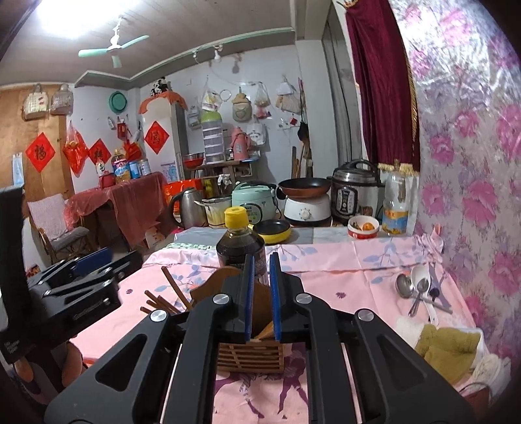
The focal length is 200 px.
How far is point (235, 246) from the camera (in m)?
0.281
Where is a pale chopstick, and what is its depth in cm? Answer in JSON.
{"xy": [183, 299], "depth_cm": 24.5}
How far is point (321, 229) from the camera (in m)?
0.782
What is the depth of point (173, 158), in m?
2.282
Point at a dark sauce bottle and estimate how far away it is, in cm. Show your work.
Position in the image: (239, 242)
Endpoints: (216, 249), (264, 244)
Size in the image = √((264 - 216)² + (249 - 244)²) = 48 px
Physical size ≈ 7.3 cm
Depth = focal length × physical size / size in the image = 200 × 7.3 / 48 = 30.4 cm
